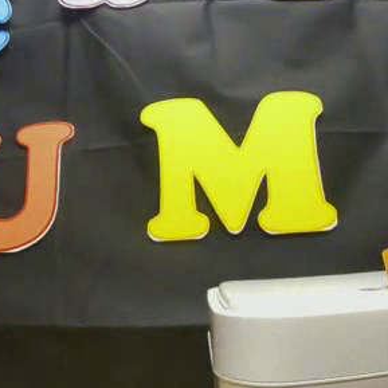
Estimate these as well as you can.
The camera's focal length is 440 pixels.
the spot at pixel (x=380, y=347) camera range: 20.1 cm.
estimated depth of the spot at pixel (x=309, y=152): 74.9 cm.
the spot at pixel (x=7, y=336) camera range: 67.4 cm.
range to the spot at pixel (x=285, y=326): 20.8 cm.
the spot at pixel (x=298, y=128) camera depth: 76.0 cm.
